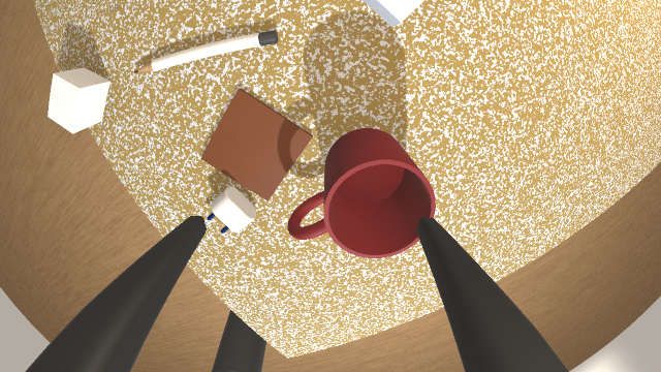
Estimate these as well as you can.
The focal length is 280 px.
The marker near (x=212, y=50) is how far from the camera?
19.7 cm
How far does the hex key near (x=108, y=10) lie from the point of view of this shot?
17.7 cm
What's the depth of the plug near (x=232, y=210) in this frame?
24.4 cm
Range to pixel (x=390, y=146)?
19.5 cm
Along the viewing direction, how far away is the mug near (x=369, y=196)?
26.2 cm
